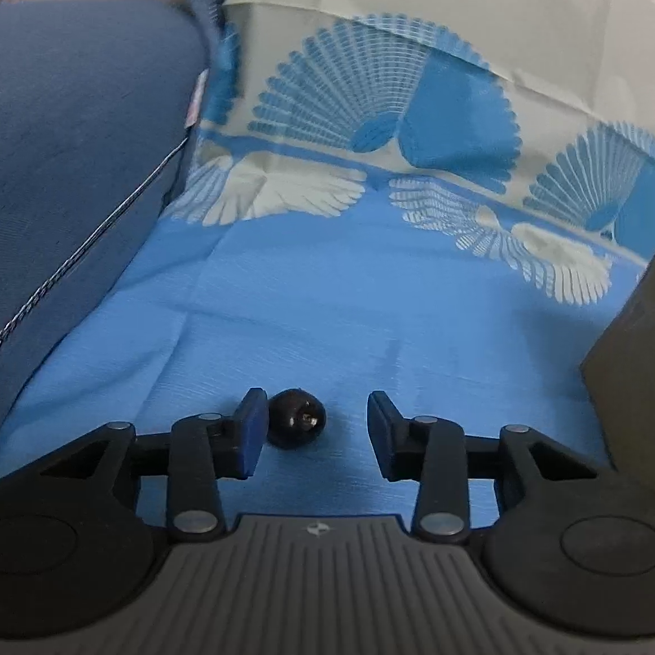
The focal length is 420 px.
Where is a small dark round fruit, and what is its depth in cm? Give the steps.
Position in the image: (297, 414)
Opposite edges: (296, 447), (298, 388)
Apparent size = √((298 - 296)² + (447 - 388)²) = 59 px
Real size ≈ 2.5 cm
Depth = focal length × real size / apparent size = 420 × 2.5 / 59 = 17.8 cm
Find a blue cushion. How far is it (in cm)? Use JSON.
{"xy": [23, 118], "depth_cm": 12.7}
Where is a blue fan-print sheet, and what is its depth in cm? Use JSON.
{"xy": [340, 281], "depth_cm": 27.1}
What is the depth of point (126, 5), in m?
0.245
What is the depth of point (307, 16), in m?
0.327
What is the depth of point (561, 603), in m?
0.038
